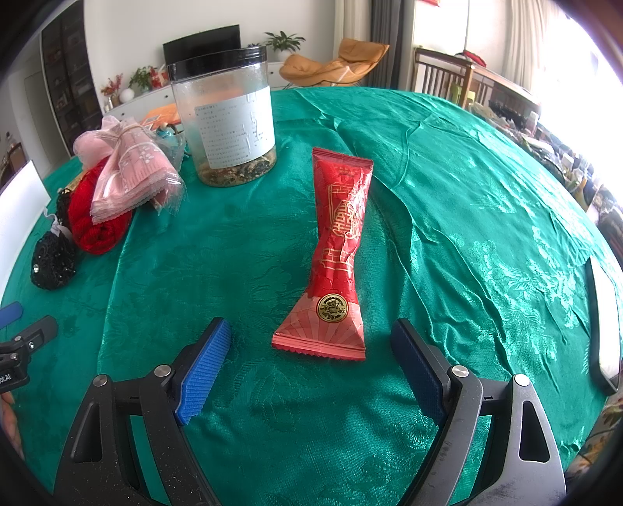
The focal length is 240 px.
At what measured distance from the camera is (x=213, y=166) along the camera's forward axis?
7.48 inches

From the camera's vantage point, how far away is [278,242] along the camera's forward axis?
0.159m

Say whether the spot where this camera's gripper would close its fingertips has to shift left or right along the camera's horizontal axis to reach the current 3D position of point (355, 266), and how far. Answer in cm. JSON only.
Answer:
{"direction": "right", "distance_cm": 2.8}

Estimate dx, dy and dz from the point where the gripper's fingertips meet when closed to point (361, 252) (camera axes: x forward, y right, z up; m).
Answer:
(0.023, 0.033, 0.040)

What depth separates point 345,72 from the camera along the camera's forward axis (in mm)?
1328

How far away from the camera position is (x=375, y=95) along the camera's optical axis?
43.0 centimetres

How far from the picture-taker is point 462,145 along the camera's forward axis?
0.919ft

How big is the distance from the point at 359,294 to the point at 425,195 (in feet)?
0.401

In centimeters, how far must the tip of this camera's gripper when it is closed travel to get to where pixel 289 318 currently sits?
2.6

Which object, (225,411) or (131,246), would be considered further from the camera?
(131,246)

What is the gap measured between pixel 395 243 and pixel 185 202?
0.179 metres

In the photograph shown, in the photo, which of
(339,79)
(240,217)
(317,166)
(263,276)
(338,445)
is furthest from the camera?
(339,79)

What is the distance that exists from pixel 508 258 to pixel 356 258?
135 mm

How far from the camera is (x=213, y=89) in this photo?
13.7 cm

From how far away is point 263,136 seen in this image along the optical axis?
0.618 ft

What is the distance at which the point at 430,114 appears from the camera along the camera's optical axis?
0.367 m

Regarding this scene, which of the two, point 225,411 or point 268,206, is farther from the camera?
point 268,206

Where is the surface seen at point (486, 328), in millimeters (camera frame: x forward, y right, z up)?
(113, 108, -43)

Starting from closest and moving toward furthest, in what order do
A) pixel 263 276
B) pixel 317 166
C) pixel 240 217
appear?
pixel 317 166 → pixel 263 276 → pixel 240 217

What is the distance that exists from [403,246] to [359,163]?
6.4 centimetres

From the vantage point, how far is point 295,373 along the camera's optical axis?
0.350 ft

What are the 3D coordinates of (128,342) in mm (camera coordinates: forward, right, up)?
(112, -112, -53)

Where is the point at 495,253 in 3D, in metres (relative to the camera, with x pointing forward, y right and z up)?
(0.151, 0.150, 0.003)

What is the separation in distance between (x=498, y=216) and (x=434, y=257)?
113mm

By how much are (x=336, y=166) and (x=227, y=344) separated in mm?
105

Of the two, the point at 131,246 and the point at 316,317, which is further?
the point at 131,246

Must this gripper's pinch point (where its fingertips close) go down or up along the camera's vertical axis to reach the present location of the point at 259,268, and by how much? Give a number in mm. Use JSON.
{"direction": "up", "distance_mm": 30}
